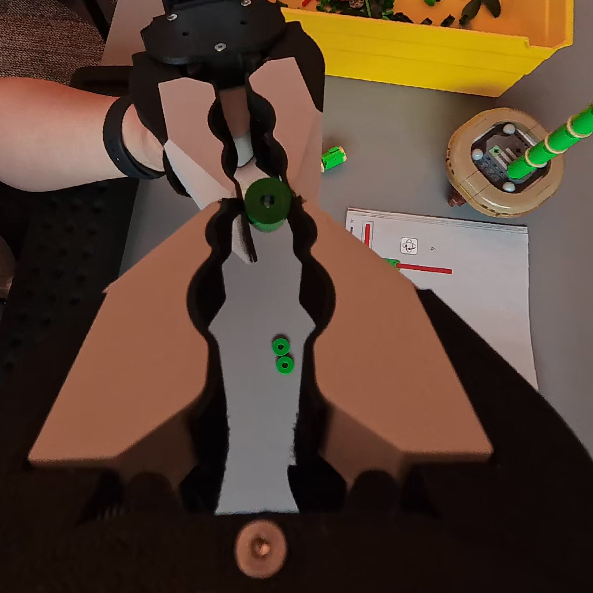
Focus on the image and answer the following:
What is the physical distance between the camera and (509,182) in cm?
39.1

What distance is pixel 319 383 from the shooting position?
0.254 feet

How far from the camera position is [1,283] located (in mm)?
450

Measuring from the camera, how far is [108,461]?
0.213ft

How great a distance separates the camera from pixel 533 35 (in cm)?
40.3

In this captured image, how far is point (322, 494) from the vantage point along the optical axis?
404 millimetres

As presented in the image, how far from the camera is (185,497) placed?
0.396 metres

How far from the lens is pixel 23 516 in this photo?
5.9cm

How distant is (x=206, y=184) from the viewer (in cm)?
16.4

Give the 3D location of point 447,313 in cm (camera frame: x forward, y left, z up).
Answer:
(9.3, -3.0, -0.2)
